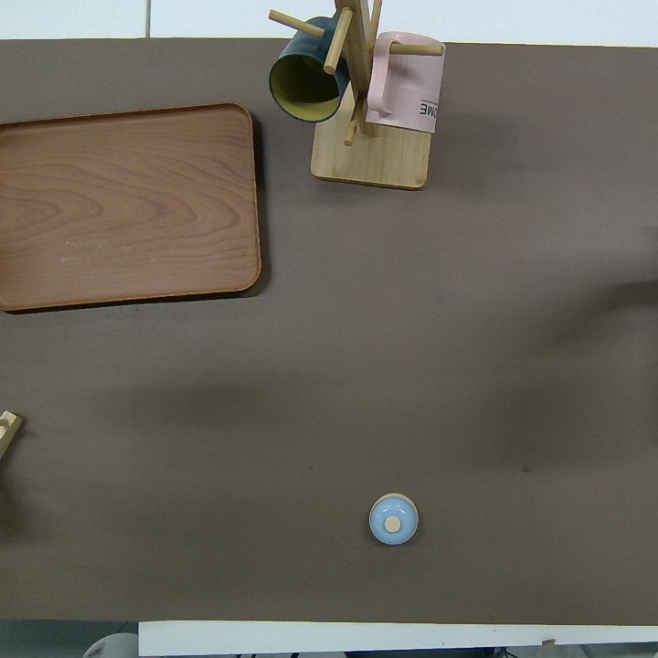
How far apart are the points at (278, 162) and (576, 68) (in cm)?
44.3
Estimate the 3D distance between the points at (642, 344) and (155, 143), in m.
0.730
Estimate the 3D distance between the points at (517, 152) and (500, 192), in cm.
6.3
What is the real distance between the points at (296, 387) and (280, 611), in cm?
29.4
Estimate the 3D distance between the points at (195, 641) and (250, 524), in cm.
16.5
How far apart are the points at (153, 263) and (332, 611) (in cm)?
52.5
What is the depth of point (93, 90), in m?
0.881
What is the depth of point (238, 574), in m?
0.820
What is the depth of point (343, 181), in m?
0.870
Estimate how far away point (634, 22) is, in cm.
88.9
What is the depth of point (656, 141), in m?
0.879
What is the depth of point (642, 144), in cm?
87.9
